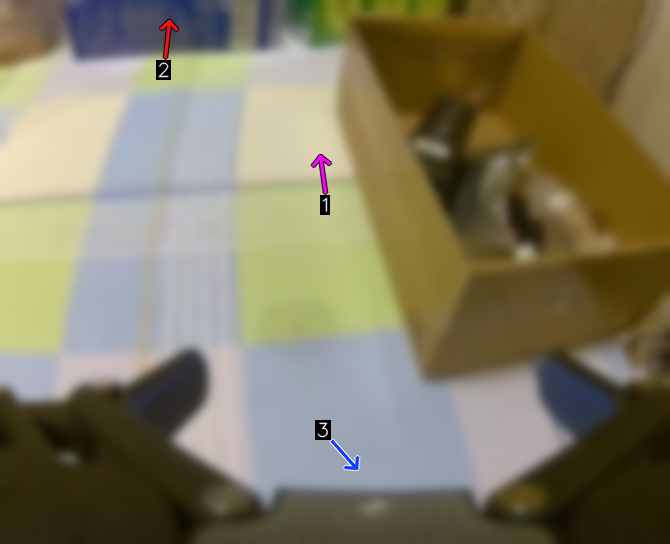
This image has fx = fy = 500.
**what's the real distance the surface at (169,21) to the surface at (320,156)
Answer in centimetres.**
29.6 cm.

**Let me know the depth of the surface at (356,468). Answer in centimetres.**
32.0 cm.

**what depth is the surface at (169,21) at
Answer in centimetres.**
57.7 cm.

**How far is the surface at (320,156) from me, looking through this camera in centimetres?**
51.4 cm.

